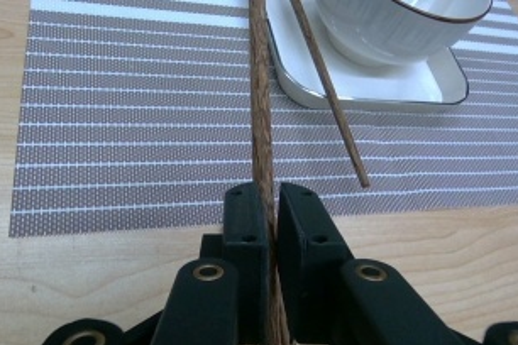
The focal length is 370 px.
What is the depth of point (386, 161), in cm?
24.1
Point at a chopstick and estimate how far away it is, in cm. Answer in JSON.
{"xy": [332, 97], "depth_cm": 22.1}
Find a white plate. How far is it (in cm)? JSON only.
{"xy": [424, 87], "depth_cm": 28.1}
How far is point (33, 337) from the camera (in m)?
0.150
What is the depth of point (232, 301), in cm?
6.5
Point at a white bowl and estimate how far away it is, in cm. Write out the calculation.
Location: (385, 31)
Endpoints: (329, 32), (466, 32)
Size in pixels = 466 - 329 = 137 px
Real size ≈ 8.3 cm
Depth = focal length × real size / size in pixels = 370 × 8.3 / 137 = 22.4 cm
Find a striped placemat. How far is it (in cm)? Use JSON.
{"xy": [134, 141], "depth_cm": 20.2}
